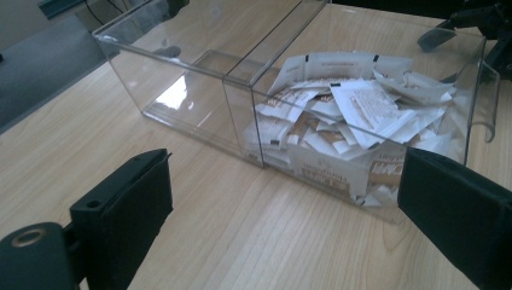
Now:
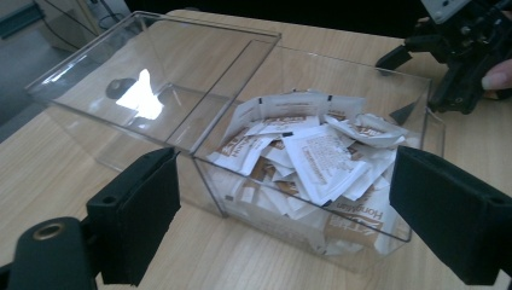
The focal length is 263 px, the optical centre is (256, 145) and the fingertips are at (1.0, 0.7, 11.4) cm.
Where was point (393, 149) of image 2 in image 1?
[438, 107]
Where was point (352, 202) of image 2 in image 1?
[397, 149]
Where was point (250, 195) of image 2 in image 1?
[295, 141]
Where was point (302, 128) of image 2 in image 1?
[349, 82]
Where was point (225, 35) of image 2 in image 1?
[270, 5]
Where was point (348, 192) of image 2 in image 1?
[395, 137]
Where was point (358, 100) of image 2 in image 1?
[404, 62]
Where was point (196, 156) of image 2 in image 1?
[254, 88]
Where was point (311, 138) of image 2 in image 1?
[358, 89]
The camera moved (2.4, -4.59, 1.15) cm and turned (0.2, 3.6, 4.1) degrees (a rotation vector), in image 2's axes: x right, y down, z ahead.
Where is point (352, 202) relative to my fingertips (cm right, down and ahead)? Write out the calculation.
Match in image 1: (397, 149)
Lens distortion: small
Corrected for the turn = (397, 149) rotated by (-0.2, -3.6, -4.1) degrees = (376, 141)
Shift in y = 141 - 202 = -61 px
Pixels from centre = 141 - 145 = -4 px
Depth = (focal length * move down - pixels from centre * move ahead) / shift = (263 * (-4.59) - (-4) * 1.15) / (-61) = (-1207.17 - (-4.6)) / (-61) = -1202.57 / (-61) = 19.7 cm
Right of the camera = (x - centre x) * depth / focal length = (352 - 256) * 19.7 / 263 = 7.2 cm
Down from the camera = (y - centre y) * depth / focal length = (202 - 145) * 19.7 / 263 = 4.3 cm
Offset = (right, down, depth) - fingertips = (7.2, 4.3, 19.7) - (1.0, 0.7, 11.4) = (6.2, 3.6, 8.3) cm
Would the fingertips close on that exact spot? no
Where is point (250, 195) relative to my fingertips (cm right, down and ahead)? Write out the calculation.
Match in image 1: (295, 141)
Lens distortion: small
Corrected for the turn = (295, 141) rotated by (-0.2, -3.6, -4.1) degrees = (278, 140)
Shift in y = 140 - 195 = -55 px
Pixels from centre = 140 - 145 = -5 px
Depth = (focal length * move down - pixels from centre * move ahead) / shift = (263 * (-4.59) - (-5) * 1.15) / (-55) = (-1207.17 - (-5.75)) / (-55) = -1201.42 / (-55) = 21.8 cm
Right of the camera = (x - centre x) * depth / focal length = (250 - 256) * 21.8 / 263 = -0.5 cm
Down from the camera = (y - centre y) * depth / focal length = (195 - 145) * 21.8 / 263 = 4.1 cm
Offset = (right, down, depth) - fingertips = (-0.5, 4.1, 21.8) - (1.0, 0.7, 11.4) = (-1.5, 3.4, 10.4) cm
Would the fingertips close on that exact spot? no
